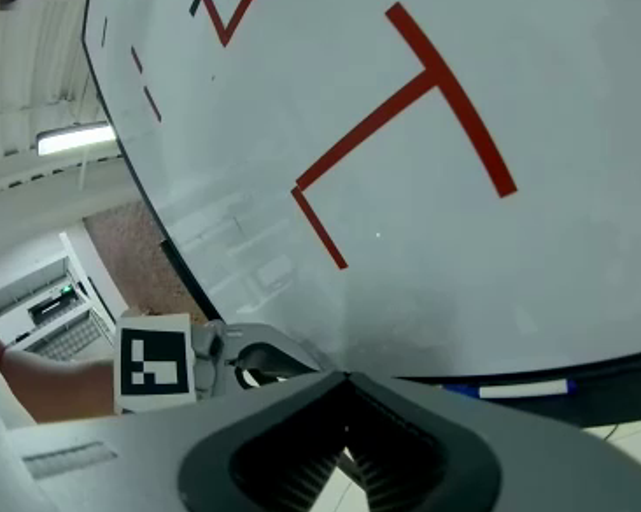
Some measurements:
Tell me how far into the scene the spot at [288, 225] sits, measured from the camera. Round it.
Close to 25 centimeters.

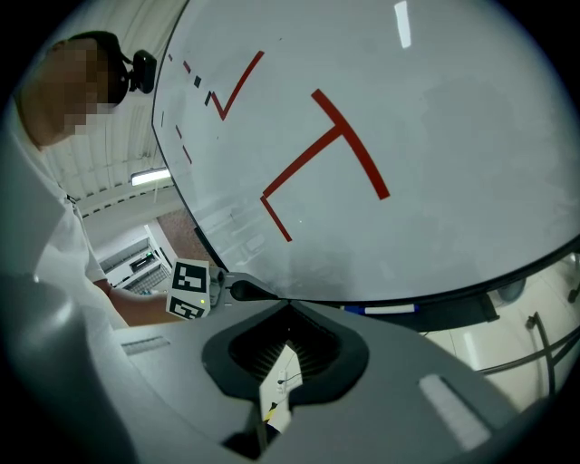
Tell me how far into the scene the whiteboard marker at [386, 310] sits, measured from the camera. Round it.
Close to 15 centimeters.

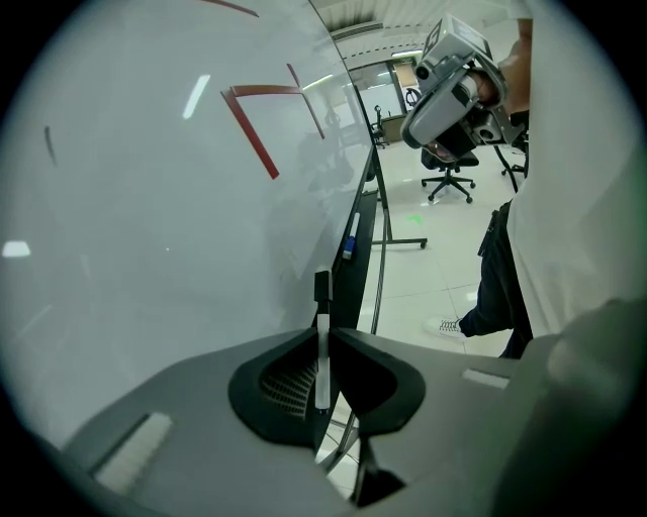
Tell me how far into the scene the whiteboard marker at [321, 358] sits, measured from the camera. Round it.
Close to 10 centimeters.

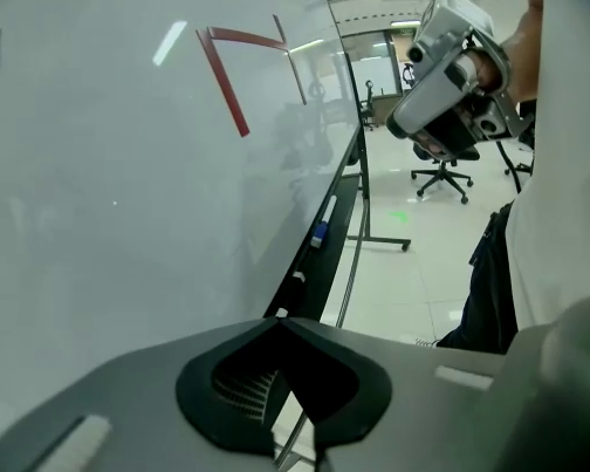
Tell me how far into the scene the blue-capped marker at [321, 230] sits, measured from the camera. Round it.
Close to 23 centimeters.

